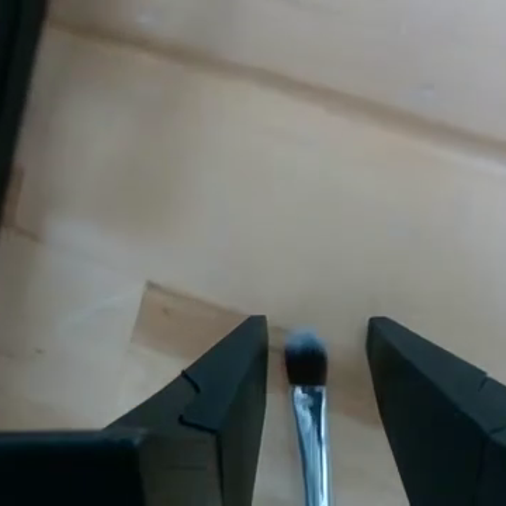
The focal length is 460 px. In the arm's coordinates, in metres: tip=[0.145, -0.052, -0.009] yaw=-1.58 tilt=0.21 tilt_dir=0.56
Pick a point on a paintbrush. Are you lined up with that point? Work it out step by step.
Paintbrush: at (307, 387)
Where the gripper would land: (320, 336)
Offset right in the picture: about -0.003 m
Offset up in the picture: about -0.013 m
Picture right, in the arm's axes = (cos(yaw), sin(yaw)) = (cos(-1.58), sin(-1.58)) = (-0.009, -1.000)
Picture up, in the arm's axes = (-sin(yaw), cos(yaw)) = (1.000, -0.009)
Move = offset right * picture right + offset up * picture up = -0.003 * (-0.009, -1.000) + (-0.013) * (1.000, -0.009) = (-0.013, 0.003) m
New position = tip + move = (0.145, -0.052) + (-0.013, 0.003) = (0.132, -0.049) m
Distance to move = sqrt((-0.013)^2 + 0.003^2) = 0.013 m
Lined up (within 0.02 m)? 0.013 < 0.02, so yes
